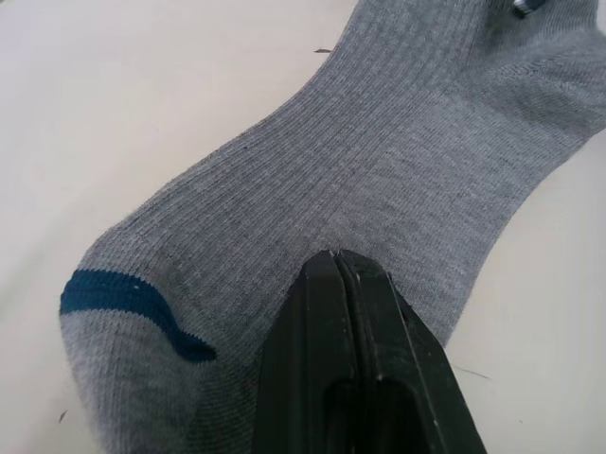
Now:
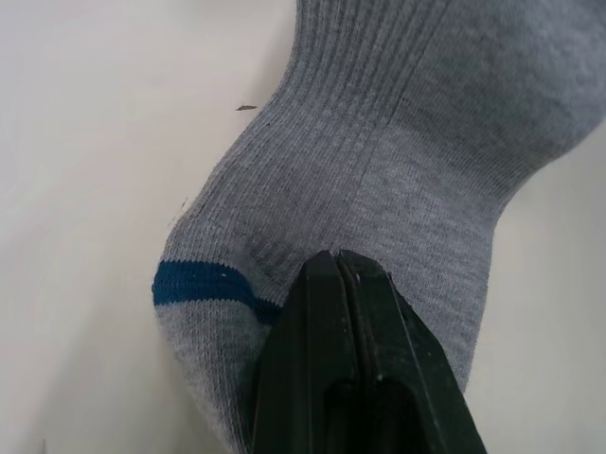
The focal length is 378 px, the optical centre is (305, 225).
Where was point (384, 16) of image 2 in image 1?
out of view
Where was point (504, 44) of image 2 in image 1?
out of view
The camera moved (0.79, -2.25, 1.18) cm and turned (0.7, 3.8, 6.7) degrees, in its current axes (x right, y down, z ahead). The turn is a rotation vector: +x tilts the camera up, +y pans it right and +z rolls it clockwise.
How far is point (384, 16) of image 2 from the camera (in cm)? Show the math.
Match in image 1: out of view, so can't triangulate
Depth ≈ 8.8 cm
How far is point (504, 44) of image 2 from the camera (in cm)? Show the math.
Match in image 1: out of view, so can't triangulate
Depth ≈ 8.5 cm
